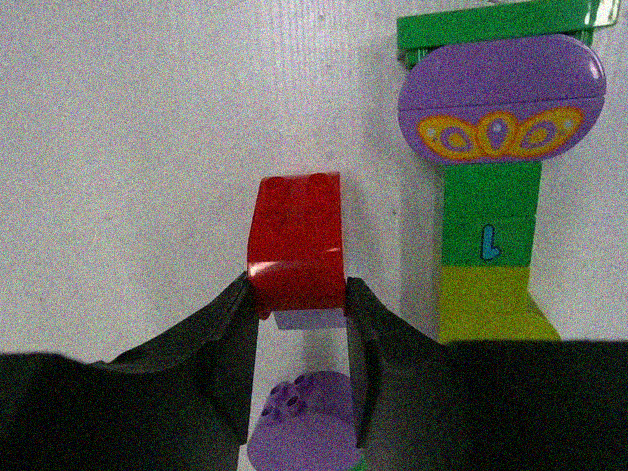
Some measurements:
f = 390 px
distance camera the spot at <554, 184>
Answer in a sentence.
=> The estimated depth of the spot at <554, 184> from the camera is 157 millimeters.
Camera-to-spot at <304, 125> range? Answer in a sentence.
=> The range from the camera to the spot at <304, 125> is 168 millimeters.
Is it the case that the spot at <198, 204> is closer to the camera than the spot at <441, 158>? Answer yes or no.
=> No.
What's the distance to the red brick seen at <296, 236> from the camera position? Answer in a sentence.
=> The red brick seen at <296, 236> is at a depth of 132 millimeters.
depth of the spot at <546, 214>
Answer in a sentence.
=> From where the picture was taken, the spot at <546, 214> is about 161 millimeters away.
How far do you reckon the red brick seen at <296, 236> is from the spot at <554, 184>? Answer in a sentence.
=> A string stretched from the red brick seen at <296, 236> to the spot at <554, 184> would measure 110 millimeters.
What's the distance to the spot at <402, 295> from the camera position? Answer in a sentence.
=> From where the picture was taken, the spot at <402, 295> is about 186 millimeters away.
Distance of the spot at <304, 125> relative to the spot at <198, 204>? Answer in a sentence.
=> A string stretched from the spot at <198, 204> to the spot at <304, 125> would measure 66 millimeters.
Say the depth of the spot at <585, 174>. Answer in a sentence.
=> The camera is separated from the spot at <585, 174> by 153 millimeters.
